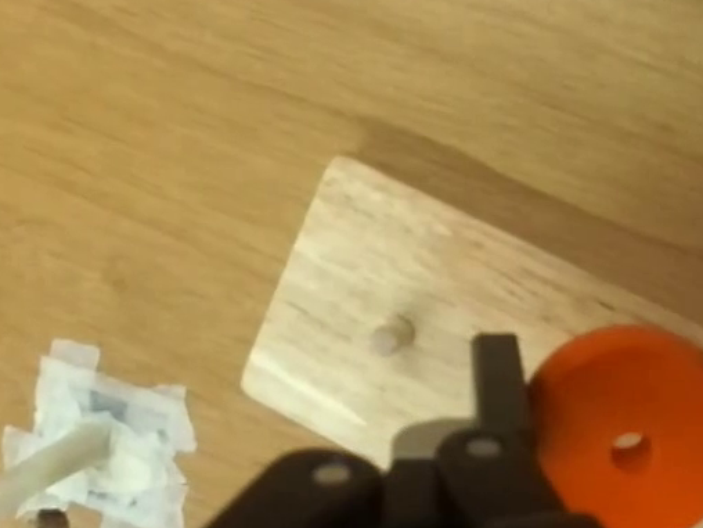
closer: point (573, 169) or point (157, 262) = point (573, 169)
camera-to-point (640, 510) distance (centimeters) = 15.4
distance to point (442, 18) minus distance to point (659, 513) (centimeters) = 5.0
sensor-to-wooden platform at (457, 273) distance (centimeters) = 19.6
